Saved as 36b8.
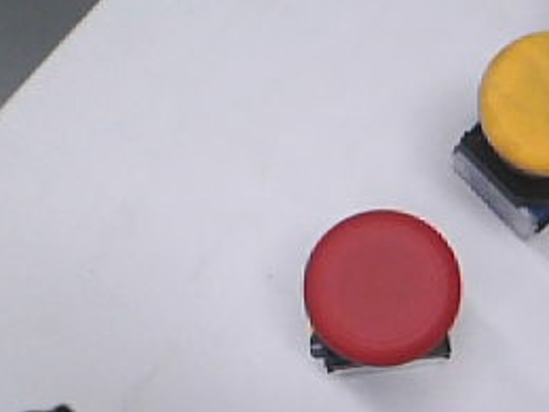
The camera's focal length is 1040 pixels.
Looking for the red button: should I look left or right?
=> Right.
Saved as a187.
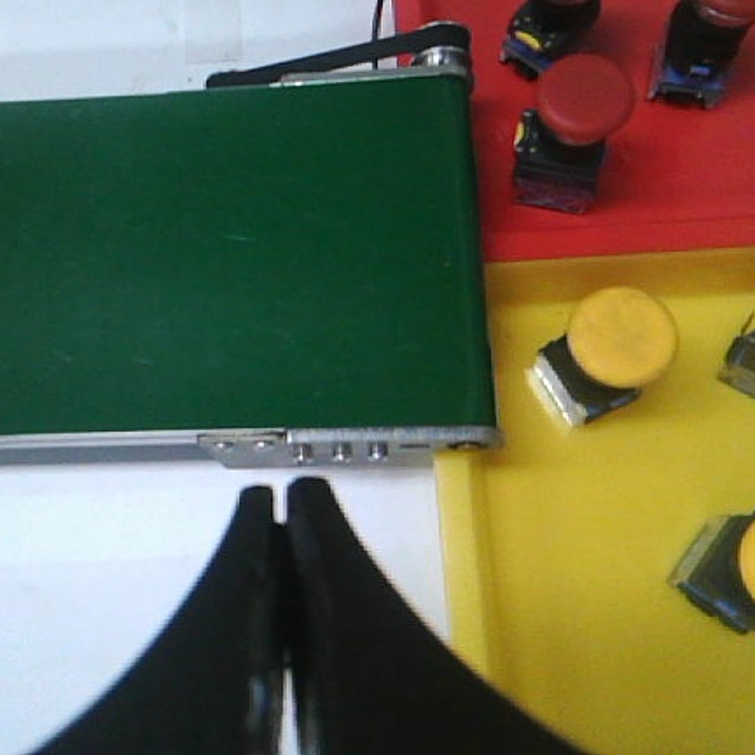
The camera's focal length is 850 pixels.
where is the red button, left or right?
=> Right.
